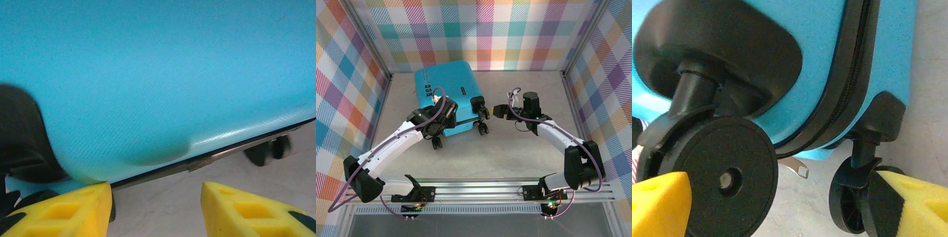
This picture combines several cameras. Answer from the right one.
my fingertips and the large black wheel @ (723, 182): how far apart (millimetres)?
~32 millimetres
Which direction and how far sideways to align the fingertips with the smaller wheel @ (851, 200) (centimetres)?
5.6 centimetres to the right
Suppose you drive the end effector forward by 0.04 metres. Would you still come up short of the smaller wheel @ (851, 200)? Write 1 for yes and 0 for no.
1
